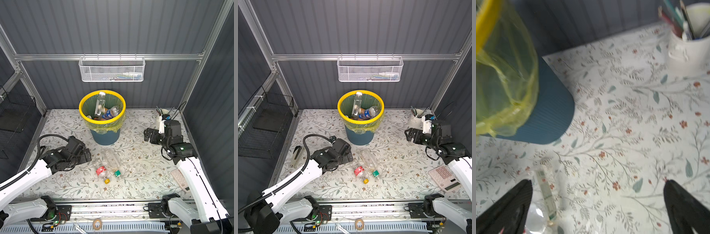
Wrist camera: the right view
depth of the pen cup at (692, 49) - 11 inches.
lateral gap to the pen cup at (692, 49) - 8 inches to the right.
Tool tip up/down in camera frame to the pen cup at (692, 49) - Up.
